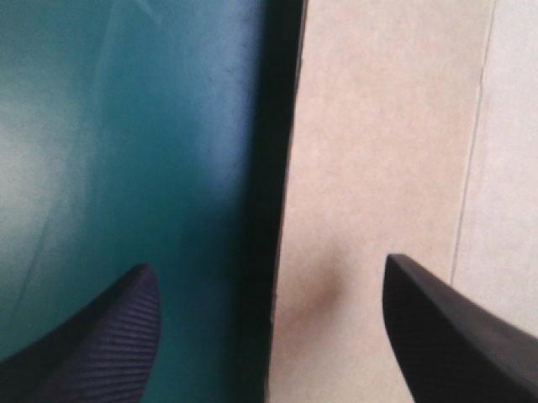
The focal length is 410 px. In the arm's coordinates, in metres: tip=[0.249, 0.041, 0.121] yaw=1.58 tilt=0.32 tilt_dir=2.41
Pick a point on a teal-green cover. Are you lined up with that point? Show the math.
Teal-green cover: pixel (127, 126)
Where the gripper would land: (244, 247)
Error right in the image ≈ -0.041 m
Error up in the image ≈ 0.048 m
Image right, in the arm's axes = (cos(yaw), sin(yaw)) = (cos(1.58), sin(1.58)) = (-0.009, 1.000)
Image up, in the arm's axes = (-sin(yaw), cos(yaw)) = (-1.000, -0.009)
Move = error right × image right + error up × image up = -0.041 × (-0.009, 1.000) + 0.048 × (-1.000, -0.009) = (-0.048, -0.041) m
Target = tip + move = (0.249, 0.041) + (-0.048, -0.041) = (0.201, 0.000) m
Distance to move = √((-0.048)² + (-0.041)²) = 0.063 m
Lined up (within 0.02 m)? 0.063 ≥ 0.02, so no
